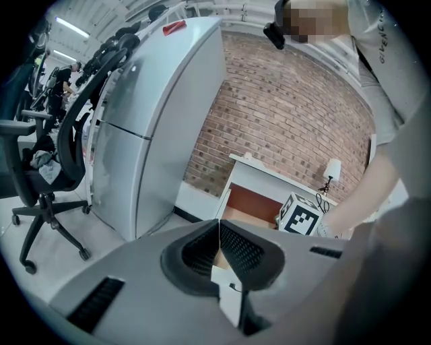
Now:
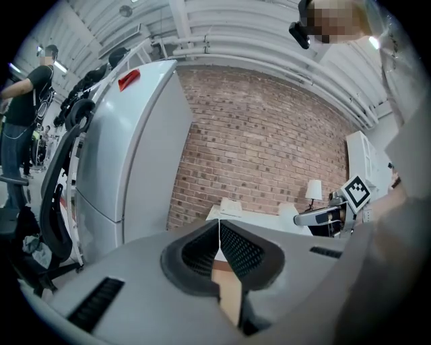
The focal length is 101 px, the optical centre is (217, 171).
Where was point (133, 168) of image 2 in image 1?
[173, 93]
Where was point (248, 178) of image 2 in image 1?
[272, 141]
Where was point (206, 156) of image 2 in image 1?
[234, 112]
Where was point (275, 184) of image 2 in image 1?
[297, 153]
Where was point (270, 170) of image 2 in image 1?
[295, 139]
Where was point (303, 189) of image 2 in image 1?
[322, 167]
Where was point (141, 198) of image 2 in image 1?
[171, 128]
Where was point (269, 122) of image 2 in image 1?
[300, 94]
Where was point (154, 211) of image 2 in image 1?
[178, 151]
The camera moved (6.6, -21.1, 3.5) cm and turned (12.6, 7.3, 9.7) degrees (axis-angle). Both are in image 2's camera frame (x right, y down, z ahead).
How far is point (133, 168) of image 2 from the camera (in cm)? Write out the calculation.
Same point in image 1: (173, 93)
Lens distortion: too large to triangulate
Depth by eye ~ 36.6 cm
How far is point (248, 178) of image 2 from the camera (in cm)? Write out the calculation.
Same point in image 1: (272, 141)
Lens distortion: too large to triangulate
Depth by eye ~ 87.9 cm
